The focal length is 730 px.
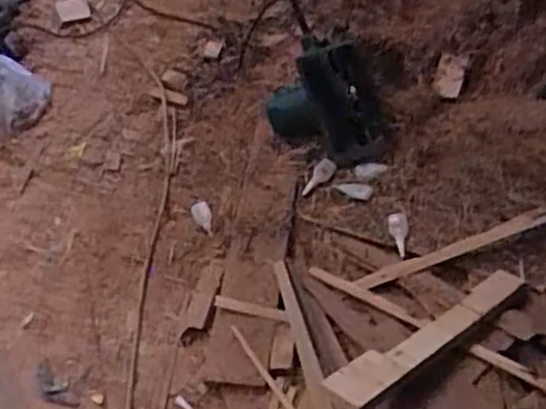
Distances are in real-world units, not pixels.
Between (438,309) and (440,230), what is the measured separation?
209 millimetres

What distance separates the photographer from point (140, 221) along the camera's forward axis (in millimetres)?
1564

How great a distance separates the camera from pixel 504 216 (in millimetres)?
1359

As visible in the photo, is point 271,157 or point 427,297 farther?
point 271,157

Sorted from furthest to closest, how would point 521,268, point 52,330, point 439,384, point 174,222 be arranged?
point 174,222, point 52,330, point 521,268, point 439,384

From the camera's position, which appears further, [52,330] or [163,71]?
[163,71]

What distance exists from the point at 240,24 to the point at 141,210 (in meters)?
0.672

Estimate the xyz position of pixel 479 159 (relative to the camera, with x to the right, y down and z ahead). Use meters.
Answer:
(0.407, -0.088, 1.450)

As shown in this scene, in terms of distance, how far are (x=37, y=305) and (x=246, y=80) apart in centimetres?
72.8

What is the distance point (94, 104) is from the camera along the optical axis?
1812 mm

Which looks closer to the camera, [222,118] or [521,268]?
[521,268]

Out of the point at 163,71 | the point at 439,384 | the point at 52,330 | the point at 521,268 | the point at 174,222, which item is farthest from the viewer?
the point at 163,71

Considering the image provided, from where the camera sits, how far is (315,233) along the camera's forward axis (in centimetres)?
147.2

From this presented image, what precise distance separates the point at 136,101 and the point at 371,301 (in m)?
0.817

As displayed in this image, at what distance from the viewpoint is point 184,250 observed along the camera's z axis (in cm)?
149.6

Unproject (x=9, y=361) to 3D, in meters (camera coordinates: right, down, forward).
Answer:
(-0.486, 0.291, 1.362)

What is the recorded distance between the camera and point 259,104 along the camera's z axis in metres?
1.681

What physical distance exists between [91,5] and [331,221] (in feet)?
3.339

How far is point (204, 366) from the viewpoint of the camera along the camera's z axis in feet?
4.272

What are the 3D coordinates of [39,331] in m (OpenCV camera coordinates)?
(-0.444, 0.243, 1.404)

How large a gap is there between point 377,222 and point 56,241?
663 mm

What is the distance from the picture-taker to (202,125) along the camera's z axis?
169.4 centimetres

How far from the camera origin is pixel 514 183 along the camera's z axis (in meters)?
1.380
